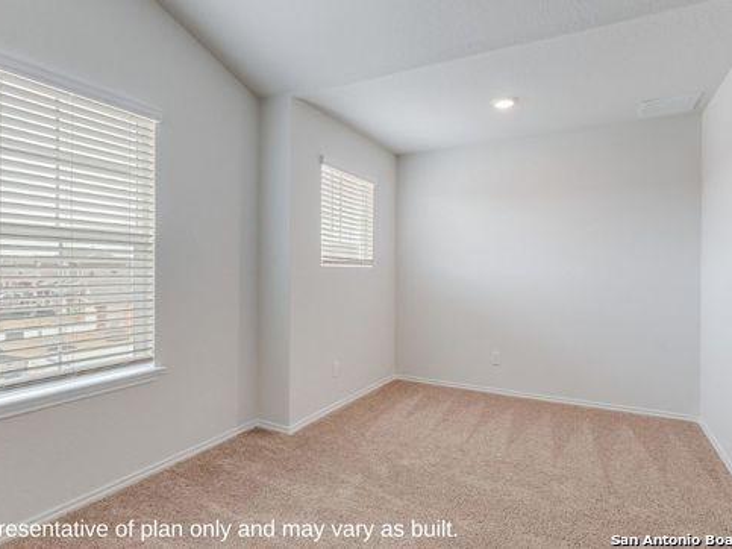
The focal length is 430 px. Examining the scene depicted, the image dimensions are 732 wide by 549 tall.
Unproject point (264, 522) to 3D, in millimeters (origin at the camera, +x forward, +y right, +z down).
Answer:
(2020, -477, 1165)

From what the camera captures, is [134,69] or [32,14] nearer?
[32,14]

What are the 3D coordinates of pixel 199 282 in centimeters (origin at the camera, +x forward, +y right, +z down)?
(274, -106, 5)

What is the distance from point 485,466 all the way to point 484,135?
2.79 metres

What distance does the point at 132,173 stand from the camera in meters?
2.38

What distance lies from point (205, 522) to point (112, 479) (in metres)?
0.62

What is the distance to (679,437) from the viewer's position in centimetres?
301

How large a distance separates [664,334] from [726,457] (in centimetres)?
107

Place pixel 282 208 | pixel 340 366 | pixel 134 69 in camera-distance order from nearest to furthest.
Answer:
pixel 134 69, pixel 282 208, pixel 340 366

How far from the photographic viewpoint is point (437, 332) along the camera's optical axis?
14.4 feet

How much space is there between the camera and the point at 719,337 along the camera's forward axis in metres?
2.84

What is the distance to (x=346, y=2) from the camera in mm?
2266

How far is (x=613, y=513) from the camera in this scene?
2095 millimetres

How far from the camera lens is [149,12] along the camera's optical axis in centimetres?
243

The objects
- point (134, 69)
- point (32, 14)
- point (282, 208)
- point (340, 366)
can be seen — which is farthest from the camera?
point (340, 366)

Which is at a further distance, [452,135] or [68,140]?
[452,135]

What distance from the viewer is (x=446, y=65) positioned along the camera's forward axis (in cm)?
265

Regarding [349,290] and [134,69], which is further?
[349,290]

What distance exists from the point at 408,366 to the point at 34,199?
3489mm

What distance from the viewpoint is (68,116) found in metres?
2.09

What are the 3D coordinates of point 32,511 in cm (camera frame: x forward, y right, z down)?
(194, -150, 107)

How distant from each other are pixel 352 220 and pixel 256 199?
984 mm

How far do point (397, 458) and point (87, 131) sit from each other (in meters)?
2.53
